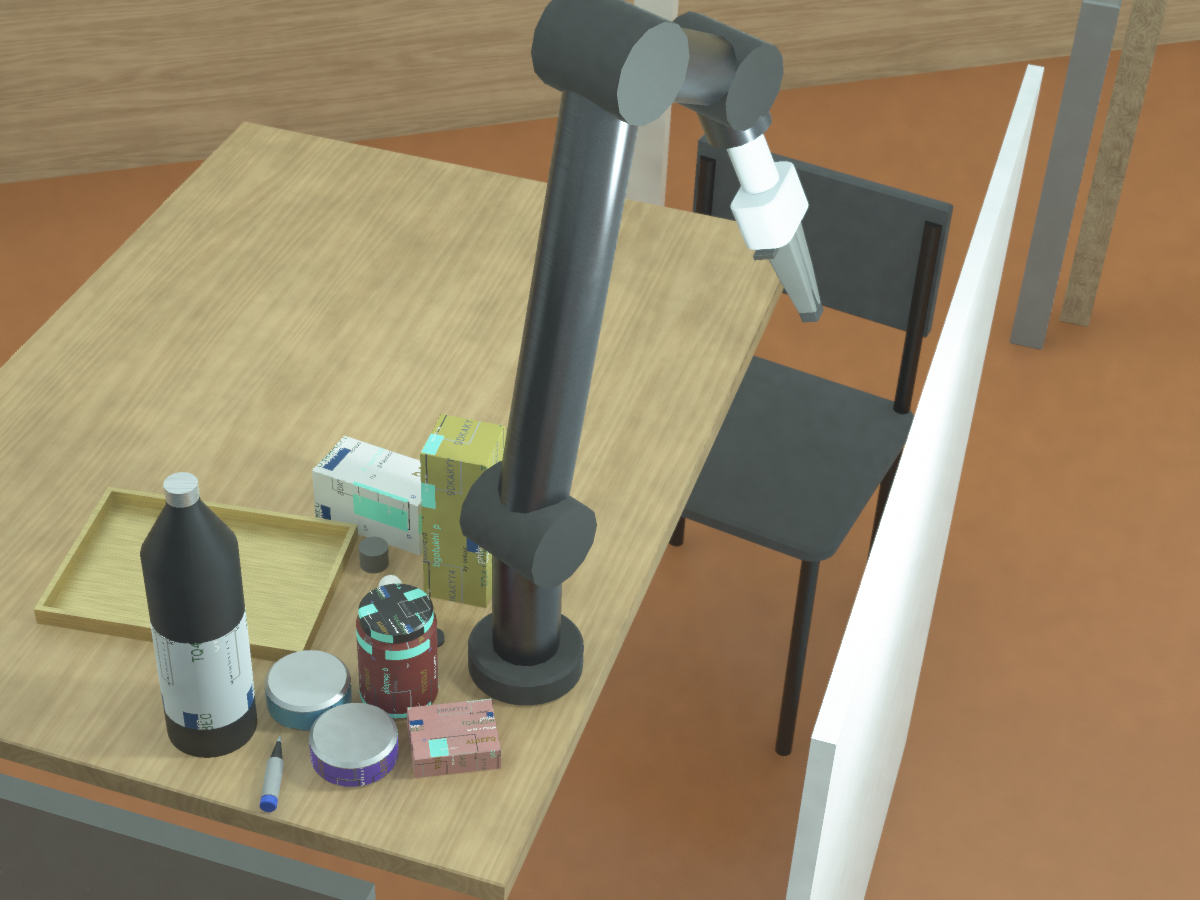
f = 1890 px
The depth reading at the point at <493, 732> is 184 centimeters.
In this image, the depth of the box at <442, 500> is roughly 193 centimeters.
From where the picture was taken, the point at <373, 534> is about 208 centimeters away.
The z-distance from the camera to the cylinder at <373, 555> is 203 centimeters.
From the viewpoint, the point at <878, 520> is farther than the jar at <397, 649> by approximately 143 centimeters.
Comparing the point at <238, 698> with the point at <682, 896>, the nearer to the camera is the point at <238, 698>.
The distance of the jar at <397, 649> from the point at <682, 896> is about 122 centimeters.
